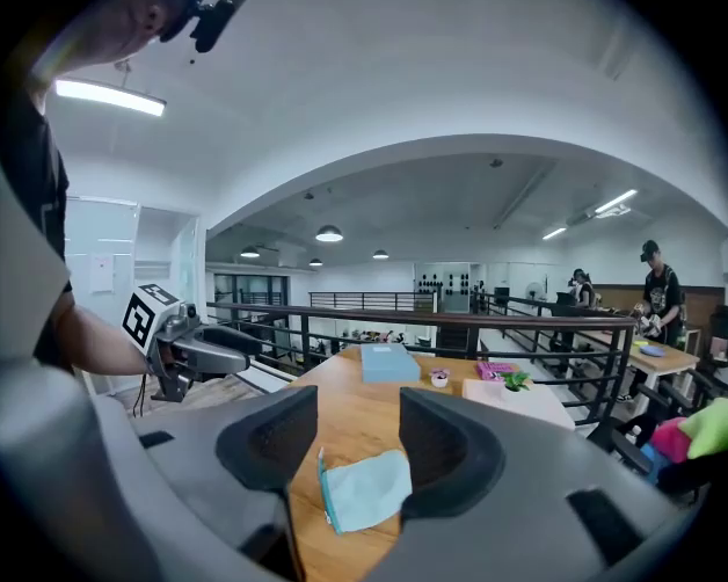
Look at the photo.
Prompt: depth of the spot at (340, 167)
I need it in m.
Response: 1.25

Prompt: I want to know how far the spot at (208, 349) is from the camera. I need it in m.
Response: 0.16

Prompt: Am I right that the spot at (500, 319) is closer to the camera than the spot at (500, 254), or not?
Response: Yes

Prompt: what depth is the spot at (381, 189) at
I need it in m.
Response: 3.70

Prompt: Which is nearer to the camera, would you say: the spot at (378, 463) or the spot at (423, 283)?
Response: spot at (378, 463)

